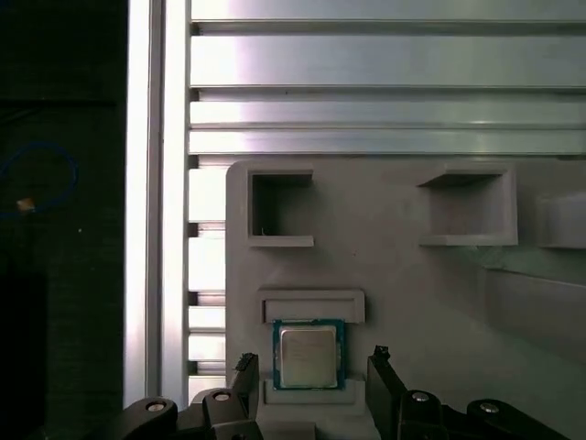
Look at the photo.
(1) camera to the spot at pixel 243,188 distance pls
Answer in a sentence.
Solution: The camera's distance to the spot at pixel 243,188 comes out to 16.7cm.
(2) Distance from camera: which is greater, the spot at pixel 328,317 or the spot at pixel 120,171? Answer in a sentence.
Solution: As for the spot at pixel 328,317 and the spot at pixel 120,171, the farther away is the spot at pixel 120,171.
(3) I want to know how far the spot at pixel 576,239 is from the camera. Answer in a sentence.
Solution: Judging by eye, the spot at pixel 576,239 is 17.9cm from the camera.
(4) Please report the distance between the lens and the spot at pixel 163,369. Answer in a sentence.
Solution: The spot at pixel 163,369 appears at a camera distance of 21.2cm.
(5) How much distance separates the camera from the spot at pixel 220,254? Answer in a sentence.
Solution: From the viewpoint of this photo, the spot at pixel 220,254 is 21.2cm away.
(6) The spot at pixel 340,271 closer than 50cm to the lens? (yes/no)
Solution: Yes.
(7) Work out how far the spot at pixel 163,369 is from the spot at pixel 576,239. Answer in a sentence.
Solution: In the real scene, the spot at pixel 163,369 and the spot at pixel 576,239 are separated by 23.3cm, point to point.
